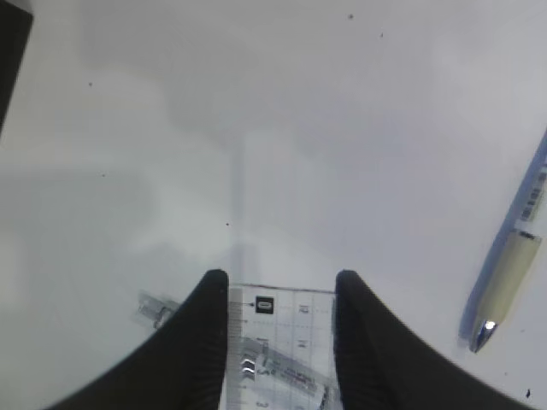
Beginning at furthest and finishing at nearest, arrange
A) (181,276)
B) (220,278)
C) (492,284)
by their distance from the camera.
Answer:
(181,276), (492,284), (220,278)

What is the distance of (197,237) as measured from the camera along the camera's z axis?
0.20m

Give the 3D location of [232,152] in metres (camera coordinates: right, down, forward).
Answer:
(-0.019, -0.018, 0.195)

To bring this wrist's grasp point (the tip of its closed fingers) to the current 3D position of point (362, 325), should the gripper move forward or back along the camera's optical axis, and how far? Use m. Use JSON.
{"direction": "back", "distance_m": 0.032}

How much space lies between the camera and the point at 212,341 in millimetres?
94

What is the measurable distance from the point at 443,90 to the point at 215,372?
0.15 m

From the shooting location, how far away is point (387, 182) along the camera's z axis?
0.618ft

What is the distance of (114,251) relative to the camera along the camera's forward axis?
0.20m

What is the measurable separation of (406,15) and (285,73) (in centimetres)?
5.7

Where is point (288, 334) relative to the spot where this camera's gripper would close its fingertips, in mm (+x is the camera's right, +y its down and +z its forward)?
(4, 33, 70)

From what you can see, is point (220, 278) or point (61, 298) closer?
point (220, 278)

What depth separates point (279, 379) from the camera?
0.621ft

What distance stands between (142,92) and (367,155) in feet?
0.35

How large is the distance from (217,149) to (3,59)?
0.339 feet

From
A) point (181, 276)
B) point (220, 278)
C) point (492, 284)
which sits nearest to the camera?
point (220, 278)

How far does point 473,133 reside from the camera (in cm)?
18.3

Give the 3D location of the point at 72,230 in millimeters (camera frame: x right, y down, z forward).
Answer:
(-98, 19, 206)

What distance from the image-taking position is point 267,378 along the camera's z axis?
0.622ft

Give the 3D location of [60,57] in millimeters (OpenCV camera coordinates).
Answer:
(-101, -63, 201)

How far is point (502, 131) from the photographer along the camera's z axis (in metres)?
0.18

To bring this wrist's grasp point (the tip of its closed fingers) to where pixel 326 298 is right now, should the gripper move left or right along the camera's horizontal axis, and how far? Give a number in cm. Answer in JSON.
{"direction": "right", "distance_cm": 2.2}

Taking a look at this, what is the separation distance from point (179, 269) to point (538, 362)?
16.7 centimetres

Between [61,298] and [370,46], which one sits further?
[61,298]

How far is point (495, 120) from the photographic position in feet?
0.60

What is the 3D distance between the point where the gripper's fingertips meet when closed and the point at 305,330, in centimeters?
7.9

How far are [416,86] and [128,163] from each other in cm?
13.6
